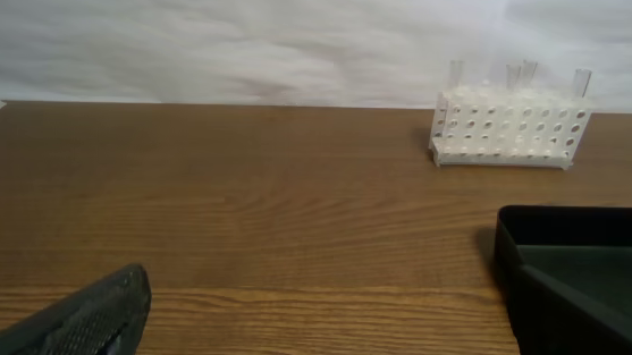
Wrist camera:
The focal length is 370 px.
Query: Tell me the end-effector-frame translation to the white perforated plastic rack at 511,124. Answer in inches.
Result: right: 8.6, down: 3.7, forward: 14.0
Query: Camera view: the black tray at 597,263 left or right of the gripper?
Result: right
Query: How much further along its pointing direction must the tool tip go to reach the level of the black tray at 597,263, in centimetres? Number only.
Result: 19.0
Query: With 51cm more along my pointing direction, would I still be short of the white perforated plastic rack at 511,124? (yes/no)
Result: No.
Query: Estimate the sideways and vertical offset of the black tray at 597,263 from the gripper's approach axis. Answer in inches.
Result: right: 9.6, down: 6.5
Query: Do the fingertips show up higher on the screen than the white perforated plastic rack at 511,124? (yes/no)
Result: No.
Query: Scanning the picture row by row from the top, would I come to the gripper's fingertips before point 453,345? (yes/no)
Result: Yes.
